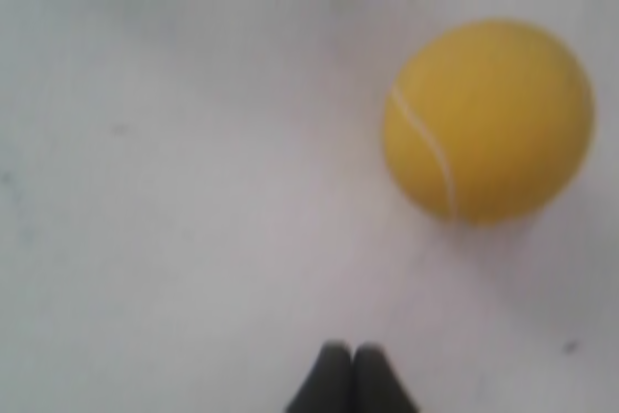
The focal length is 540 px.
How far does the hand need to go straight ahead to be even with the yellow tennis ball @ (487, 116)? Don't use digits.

thirty-five millimetres

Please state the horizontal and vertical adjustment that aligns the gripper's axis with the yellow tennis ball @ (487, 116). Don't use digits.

right by thirty-four millimetres, up by fifty-four millimetres

